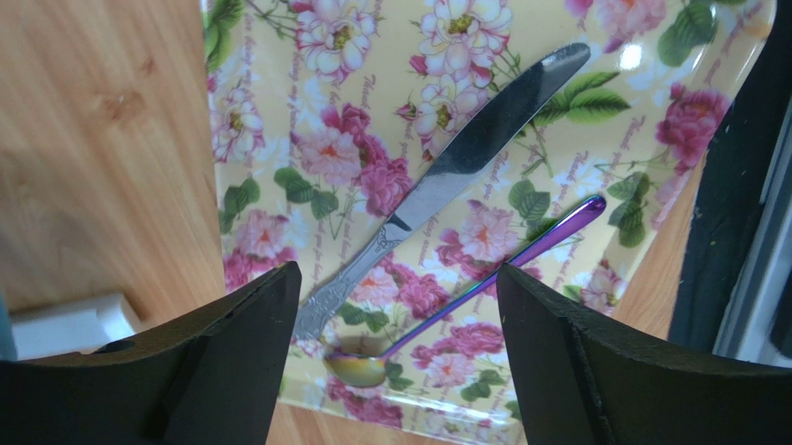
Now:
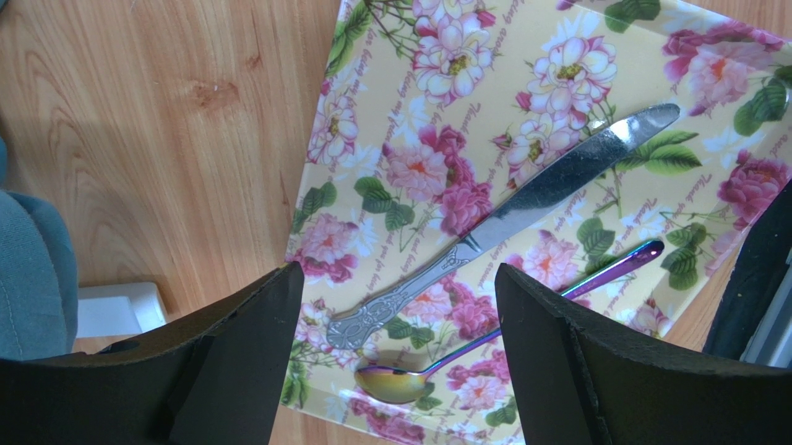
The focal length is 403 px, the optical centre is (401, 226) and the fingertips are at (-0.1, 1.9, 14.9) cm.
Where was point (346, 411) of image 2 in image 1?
[323, 397]
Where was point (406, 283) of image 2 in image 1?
[345, 269]
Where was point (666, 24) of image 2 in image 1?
out of view
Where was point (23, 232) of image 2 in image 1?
out of view
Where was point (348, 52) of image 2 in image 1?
[226, 43]
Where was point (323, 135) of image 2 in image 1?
[225, 132]
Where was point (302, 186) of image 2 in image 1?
[219, 186]
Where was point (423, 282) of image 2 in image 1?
[361, 267]
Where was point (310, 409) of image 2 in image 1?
[288, 398]
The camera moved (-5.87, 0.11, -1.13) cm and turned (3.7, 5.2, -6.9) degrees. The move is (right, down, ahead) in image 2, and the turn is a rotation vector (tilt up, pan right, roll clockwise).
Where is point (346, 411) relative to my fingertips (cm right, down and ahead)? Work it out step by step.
In image 1: (323, 397)
Lens distortion: small
Without the rotation = (323, 397) rotated by (-3.7, -5.2, 6.9) degrees = (258, 420)
Disparity in x = 258 − 346 = -88 px
Pixels from centre = 258 − 401 = -143 px
Depth = (focal length × move right − pixels from centre × move ahead) ÷ disparity = (403 × (-5.87) − (-143) × (-1.13)) ÷ (-88) = (-2365.61 − 161.59) ÷ (-88) = -2527.2 ÷ (-88) = 28.7 cm
Right of the camera = (x − centre x) × depth ÷ focal length = (346 − 401) × 28.7 ÷ 403 = -3.9 cm
Down from the camera = (y − centre y) × depth ÷ focal length = (411 − 226) × 28.7 ÷ 403 = 13.2 cm
From the fingertips = (right, down, depth) − fingertips = (-3.9, 13.2, 28.7) − (-0.1, 1.9, 14.9) = (-3.8, 11.3, 13.8) cm
If I closed now, would that point be between the fingertips? no
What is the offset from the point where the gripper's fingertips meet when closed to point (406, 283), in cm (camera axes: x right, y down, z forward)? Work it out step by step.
In image 1: (345, 269)
Lens distortion: small
Without the rotation = (345, 269) rotated by (-3.7, -5.2, 6.9) degrees = (300, 287)
Disparity in x = 300 − 406 = -106 px
Pixels from centre = 300 − 401 = -101 px
Depth = (focal length × move right − pixels from centre × move ahead) ÷ disparity = (403 × (-5.87) − (-101) × (-1.13)) ÷ (-106) = (-2365.61 − 114.13) ÷ (-106) = -2479.74 ÷ (-106) = 23.4 cm
Right of the camera = (x − centre x) × depth ÷ focal length = (406 − 401) × 23.4 ÷ 403 = 0.3 cm
Down from the camera = (y − centre y) × depth ÷ focal length = (283 − 226) × 23.4 ÷ 403 = 3.3 cm
From the fingertips = (right, down, depth) − fingertips = (0.3, 3.3, 23.4) − (-0.1, 1.9, 14.9) = (0.4, 1.4, 8.5) cm
If I closed now, would that point be between the fingertips? no
